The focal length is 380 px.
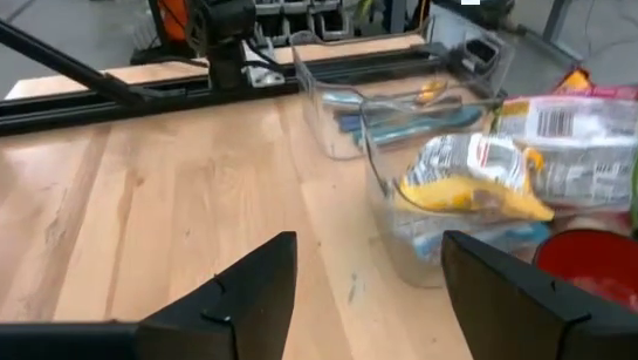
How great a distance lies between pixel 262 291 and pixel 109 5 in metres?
4.245

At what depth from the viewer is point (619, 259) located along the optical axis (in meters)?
0.277

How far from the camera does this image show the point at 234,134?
518mm

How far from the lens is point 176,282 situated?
0.344 metres

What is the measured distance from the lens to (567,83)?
0.360 metres

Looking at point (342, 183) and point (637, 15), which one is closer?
point (342, 183)

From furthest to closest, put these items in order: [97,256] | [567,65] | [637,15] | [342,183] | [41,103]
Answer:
[637,15]
[567,65]
[41,103]
[342,183]
[97,256]

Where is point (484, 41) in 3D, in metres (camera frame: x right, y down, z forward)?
(0.236, -0.198, 0.530)

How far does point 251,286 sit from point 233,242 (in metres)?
0.317

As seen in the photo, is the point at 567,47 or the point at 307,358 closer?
the point at 307,358

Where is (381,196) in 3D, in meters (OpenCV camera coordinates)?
(0.057, 0.015, 0.343)

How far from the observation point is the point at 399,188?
300mm

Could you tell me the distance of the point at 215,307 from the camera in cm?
6.3

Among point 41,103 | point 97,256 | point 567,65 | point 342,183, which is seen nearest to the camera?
point 97,256

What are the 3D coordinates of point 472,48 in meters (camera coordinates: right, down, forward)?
(0.234, -0.200, 0.566)

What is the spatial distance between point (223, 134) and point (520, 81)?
91.94 inches

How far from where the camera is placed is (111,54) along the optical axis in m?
2.673

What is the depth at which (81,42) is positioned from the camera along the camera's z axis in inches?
113.06

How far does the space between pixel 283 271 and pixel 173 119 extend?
0.521 m

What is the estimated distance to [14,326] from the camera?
3.6 cm

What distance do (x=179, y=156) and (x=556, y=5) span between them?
292.8cm

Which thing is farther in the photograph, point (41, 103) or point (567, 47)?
point (567, 47)

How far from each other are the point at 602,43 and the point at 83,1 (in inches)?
175.31
